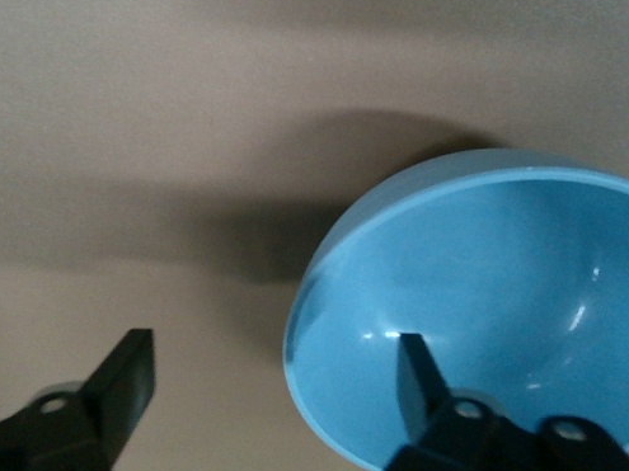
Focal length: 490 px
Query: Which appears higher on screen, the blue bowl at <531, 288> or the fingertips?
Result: the blue bowl at <531, 288>
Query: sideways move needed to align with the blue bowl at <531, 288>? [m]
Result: right by 0.101 metres
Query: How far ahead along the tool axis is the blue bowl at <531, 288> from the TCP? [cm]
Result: roughly 3.6 centimetres
